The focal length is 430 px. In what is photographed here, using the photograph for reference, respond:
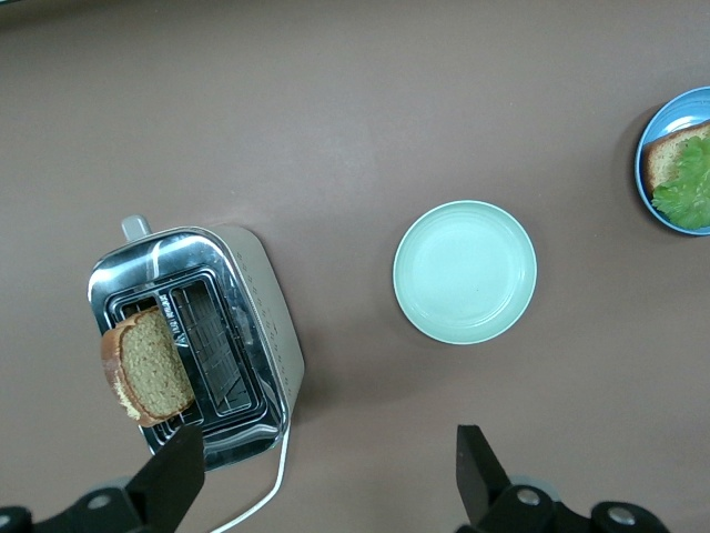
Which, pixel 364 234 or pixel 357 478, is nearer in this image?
pixel 364 234

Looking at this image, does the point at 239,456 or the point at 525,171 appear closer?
the point at 239,456

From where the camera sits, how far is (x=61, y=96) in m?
0.569

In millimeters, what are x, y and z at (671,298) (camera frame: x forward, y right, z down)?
(621, 457, 39)

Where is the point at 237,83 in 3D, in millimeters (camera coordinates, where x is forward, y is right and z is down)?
(573, -162, -251)

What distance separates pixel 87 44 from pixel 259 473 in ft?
2.100

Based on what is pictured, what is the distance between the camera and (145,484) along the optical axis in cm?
11.4

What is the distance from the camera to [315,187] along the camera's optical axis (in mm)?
591

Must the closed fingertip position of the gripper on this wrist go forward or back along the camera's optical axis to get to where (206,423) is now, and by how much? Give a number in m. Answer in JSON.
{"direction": "forward", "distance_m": 0.273}

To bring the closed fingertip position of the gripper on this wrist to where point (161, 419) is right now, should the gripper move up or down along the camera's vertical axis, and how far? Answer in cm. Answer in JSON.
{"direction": "down", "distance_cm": 7.8}

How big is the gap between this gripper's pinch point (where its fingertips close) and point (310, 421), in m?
0.495

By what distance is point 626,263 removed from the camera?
0.614 metres

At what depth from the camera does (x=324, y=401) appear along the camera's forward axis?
62.6 cm

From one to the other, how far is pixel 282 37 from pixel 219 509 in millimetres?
682

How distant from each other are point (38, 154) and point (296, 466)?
56.7 cm

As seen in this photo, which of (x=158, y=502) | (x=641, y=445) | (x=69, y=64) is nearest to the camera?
(x=158, y=502)

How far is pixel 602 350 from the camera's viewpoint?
627 millimetres

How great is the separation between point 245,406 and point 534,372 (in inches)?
16.49

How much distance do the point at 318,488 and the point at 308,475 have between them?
0.025 metres

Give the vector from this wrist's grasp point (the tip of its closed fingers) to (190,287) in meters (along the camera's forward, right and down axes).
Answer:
(0.268, -0.159, -0.046)

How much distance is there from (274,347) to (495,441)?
38.6 centimetres

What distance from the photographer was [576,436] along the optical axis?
0.642m

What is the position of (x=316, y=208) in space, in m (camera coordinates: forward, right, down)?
(0.595, -0.058, -0.087)

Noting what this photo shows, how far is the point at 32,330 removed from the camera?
604 mm

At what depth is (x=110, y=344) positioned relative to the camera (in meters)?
0.381

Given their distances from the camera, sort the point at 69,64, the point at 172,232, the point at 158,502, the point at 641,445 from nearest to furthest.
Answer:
the point at 158,502 → the point at 172,232 → the point at 69,64 → the point at 641,445

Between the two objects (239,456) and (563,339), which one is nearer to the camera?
(239,456)
